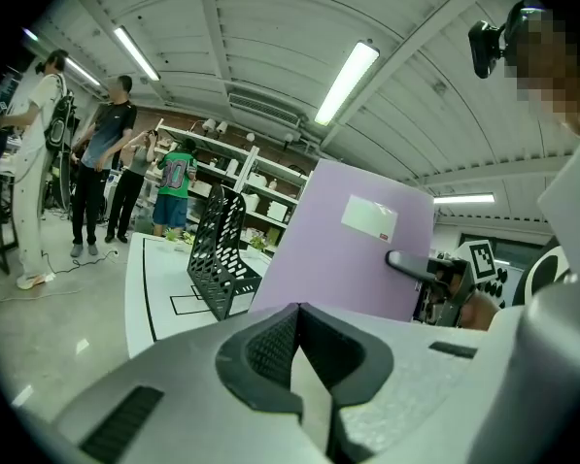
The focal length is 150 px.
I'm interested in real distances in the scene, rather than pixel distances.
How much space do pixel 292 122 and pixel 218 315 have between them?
2743mm

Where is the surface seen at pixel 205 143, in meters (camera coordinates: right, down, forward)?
(-1.548, -1.614, 2.237)

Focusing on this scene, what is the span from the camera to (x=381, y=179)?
0.24m

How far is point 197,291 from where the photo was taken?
0.38 m

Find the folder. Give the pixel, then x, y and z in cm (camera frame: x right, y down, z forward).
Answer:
(343, 247), at (8.3, 2.4, 21.9)

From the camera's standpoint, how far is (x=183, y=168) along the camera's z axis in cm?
155.3

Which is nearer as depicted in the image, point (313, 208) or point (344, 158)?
point (313, 208)

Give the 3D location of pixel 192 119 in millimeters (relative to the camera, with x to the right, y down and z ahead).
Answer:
(-2286, -2606, 2577)

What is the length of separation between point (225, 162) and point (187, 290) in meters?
2.46

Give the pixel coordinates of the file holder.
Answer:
(217, 251)

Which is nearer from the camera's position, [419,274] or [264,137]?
[419,274]

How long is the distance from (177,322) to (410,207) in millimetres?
516

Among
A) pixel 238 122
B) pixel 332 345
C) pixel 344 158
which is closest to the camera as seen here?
pixel 332 345

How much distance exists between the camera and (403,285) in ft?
0.60

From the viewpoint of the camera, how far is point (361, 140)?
2195 mm

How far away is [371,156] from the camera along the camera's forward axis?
2.51 m

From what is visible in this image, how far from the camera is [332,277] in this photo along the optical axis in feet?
0.69

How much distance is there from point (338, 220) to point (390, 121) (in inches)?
94.12

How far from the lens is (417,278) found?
173 millimetres
